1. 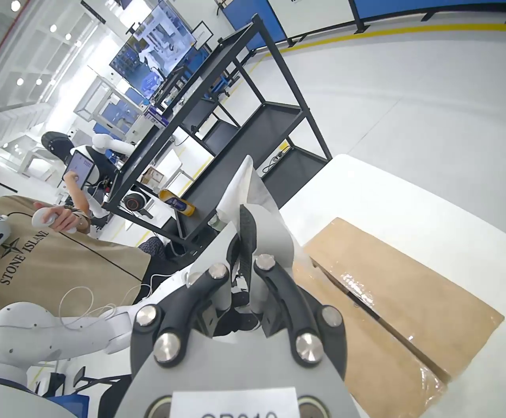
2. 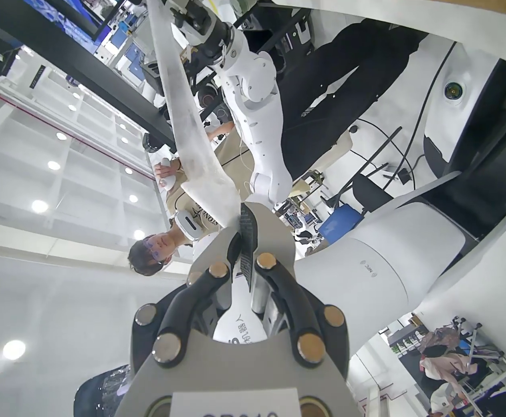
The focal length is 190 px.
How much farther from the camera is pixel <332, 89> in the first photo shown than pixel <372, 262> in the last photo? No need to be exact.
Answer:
1.4 meters.
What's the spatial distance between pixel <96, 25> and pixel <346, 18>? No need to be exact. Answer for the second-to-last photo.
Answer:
Around 4.3 meters.
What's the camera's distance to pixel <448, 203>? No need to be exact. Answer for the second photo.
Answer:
Around 0.5 meters.
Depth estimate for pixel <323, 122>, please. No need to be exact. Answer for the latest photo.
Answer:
Around 0.7 meters.
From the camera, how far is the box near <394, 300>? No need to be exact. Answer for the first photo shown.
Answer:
Around 0.3 meters.
